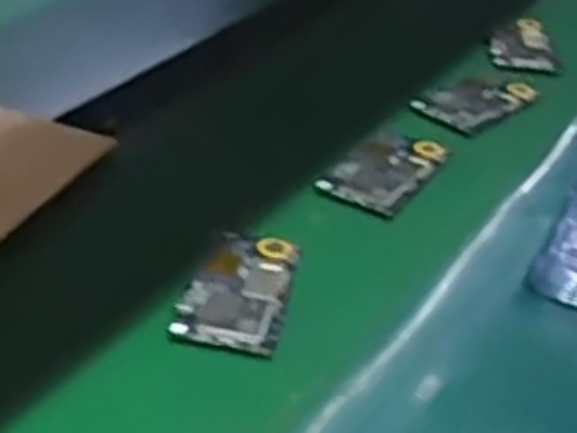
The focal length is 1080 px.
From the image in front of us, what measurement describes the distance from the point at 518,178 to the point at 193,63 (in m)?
0.421

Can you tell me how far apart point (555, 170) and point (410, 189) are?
0.121m

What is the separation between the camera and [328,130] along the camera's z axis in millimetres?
1210

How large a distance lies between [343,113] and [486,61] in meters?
0.186

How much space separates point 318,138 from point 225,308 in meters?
0.561

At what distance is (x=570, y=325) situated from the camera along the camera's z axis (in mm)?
717

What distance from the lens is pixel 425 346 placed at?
674 millimetres

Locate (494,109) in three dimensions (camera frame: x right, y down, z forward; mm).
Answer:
(181, -94, 959)

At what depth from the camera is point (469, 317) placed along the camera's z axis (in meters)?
0.702

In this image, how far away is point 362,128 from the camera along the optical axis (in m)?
1.201

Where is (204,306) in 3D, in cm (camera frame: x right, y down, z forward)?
(-5.3, 5.7, 68.4)

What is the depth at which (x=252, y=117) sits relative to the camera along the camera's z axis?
47.74 inches

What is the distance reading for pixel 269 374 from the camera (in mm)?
654

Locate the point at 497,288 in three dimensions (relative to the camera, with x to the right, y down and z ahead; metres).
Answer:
(0.139, 0.048, 0.718)

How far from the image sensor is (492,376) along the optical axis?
0.678 m

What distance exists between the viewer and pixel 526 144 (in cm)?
90.0

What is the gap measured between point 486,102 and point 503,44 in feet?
0.450

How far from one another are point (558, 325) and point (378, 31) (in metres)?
0.595
